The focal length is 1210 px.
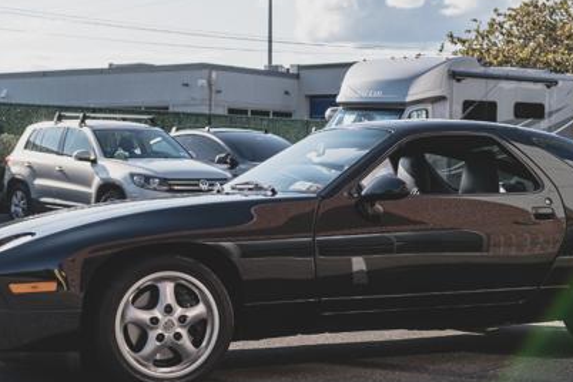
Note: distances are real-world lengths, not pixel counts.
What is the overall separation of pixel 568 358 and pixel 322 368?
4.97ft

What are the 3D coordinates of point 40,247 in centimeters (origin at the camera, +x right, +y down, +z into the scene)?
(-122, 28, 607)

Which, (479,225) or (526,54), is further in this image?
(526,54)

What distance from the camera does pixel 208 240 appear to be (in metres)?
6.24

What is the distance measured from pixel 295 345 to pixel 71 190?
10.3 m

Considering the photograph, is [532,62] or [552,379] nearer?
[552,379]

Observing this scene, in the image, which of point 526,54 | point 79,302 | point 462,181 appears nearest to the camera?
point 79,302

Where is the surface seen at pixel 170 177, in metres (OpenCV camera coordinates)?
(-1.54, -0.18, 16.17)

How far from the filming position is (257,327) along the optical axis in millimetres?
6404

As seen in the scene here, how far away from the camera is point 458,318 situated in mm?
6855

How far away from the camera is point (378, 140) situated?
6.97 m

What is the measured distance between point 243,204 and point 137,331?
883 mm

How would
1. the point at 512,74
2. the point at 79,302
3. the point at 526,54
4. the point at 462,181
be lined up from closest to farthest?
the point at 79,302 < the point at 462,181 < the point at 512,74 < the point at 526,54

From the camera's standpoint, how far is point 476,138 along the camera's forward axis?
7.24 m

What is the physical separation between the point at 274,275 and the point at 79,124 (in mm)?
12035

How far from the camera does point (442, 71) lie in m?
17.4

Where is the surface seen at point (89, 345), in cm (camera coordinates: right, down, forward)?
(-98, 77, 605)

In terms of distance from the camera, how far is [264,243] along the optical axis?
6354mm

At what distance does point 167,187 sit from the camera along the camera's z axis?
16.2 m

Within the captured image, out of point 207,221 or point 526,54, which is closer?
point 207,221

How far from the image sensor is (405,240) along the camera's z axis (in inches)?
261

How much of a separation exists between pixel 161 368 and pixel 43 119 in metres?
19.0

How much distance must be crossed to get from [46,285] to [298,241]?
1.33 m
